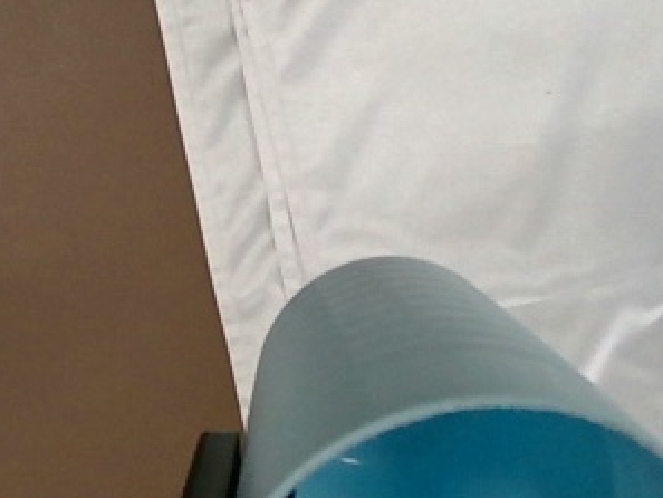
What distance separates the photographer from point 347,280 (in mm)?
186

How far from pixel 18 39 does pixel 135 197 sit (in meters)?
0.112

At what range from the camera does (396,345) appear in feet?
0.471

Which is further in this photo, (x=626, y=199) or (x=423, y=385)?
(x=626, y=199)

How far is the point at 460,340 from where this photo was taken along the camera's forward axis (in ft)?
0.470

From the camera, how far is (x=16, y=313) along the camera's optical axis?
518mm

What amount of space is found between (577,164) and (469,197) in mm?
66

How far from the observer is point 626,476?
0.170m

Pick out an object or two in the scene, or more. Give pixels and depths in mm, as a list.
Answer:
- blue cup (472,465): 205 mm

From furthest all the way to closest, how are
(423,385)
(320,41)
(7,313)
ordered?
(7,313) → (320,41) → (423,385)

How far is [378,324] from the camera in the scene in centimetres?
15.4

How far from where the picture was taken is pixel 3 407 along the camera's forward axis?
53.2cm

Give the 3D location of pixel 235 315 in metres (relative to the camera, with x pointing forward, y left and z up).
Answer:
(0.524, 0.058, -0.039)

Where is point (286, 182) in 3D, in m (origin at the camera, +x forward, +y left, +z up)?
(0.505, 0.026, 0.040)

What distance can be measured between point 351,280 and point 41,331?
38.3cm

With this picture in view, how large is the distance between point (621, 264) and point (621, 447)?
376 millimetres

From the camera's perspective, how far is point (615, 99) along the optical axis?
503 mm

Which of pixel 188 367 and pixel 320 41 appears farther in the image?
pixel 188 367
